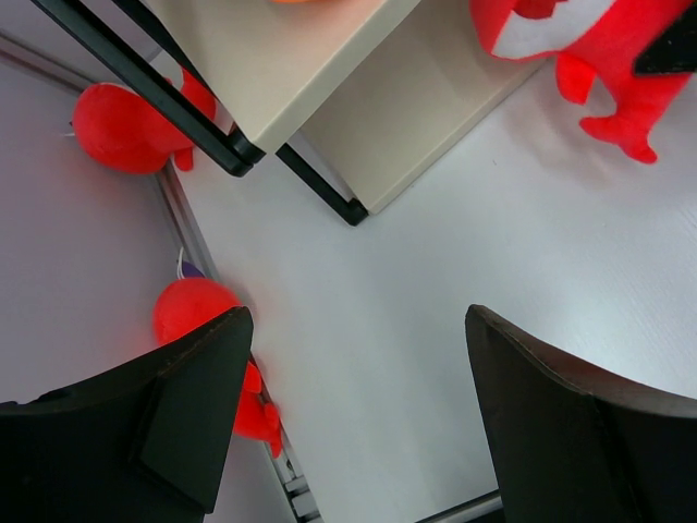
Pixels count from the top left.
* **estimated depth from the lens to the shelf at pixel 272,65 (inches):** 10.0
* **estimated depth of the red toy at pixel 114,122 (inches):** 20.3
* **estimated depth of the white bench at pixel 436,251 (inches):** 17.2
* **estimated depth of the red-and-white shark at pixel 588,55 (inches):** 12.2
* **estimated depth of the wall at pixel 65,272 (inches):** 17.7
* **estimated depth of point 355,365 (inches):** 18.2
